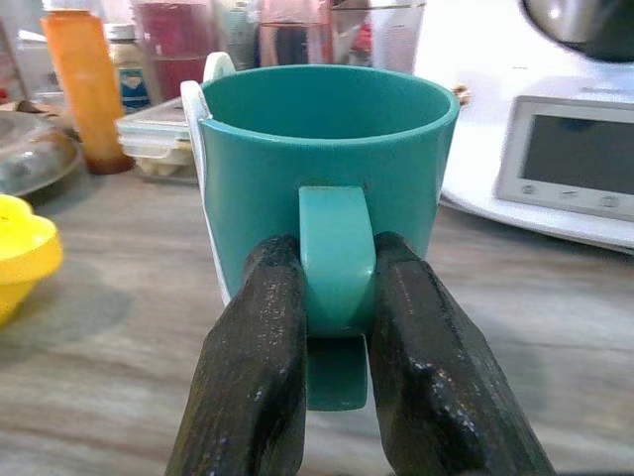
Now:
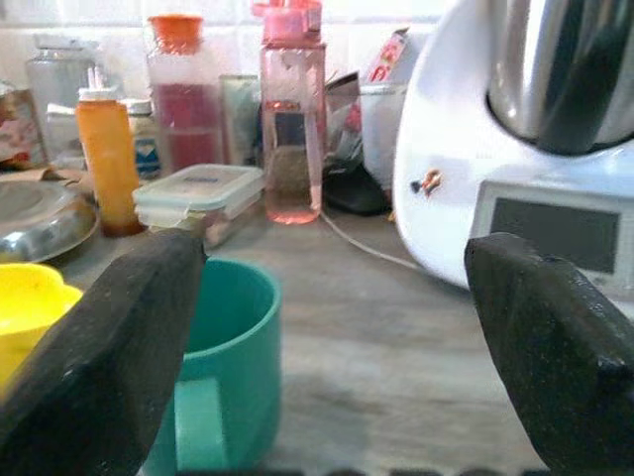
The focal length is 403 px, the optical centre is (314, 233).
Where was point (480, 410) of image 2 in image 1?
[519, 350]
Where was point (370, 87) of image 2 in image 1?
[383, 1]
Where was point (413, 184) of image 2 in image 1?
hidden
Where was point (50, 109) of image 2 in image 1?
[21, 36]
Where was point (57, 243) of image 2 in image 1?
[35, 178]
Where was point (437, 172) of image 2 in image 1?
[463, 88]
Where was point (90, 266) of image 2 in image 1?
[74, 204]
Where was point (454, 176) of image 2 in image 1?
[483, 91]
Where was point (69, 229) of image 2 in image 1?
[47, 163]
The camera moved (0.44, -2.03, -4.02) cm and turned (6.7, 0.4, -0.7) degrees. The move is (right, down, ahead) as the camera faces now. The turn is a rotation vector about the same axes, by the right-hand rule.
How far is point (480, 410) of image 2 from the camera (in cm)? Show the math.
Same point in image 1: (519, 350)
Lens distortion: small
With the camera's turn undone = (519, 350) rotated by (-6.7, -0.4, 0.7) degrees = (522, 405)
Shift in x = 522 - 480 = 42 px
Pixels from centre = 522 - 314 = 208 px
Depth = (focal length * move right - pixels from centre * move ahead) / shift = (403 * 0.44 - 208 * (-4.02)) / 42 = (177.32 - (-836.16)) / 42 = 1013.48 / 42 = 24.1 cm
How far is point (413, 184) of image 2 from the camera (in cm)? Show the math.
Same point in image 1: hidden, so can't triangulate
Depth: about 37.8 cm
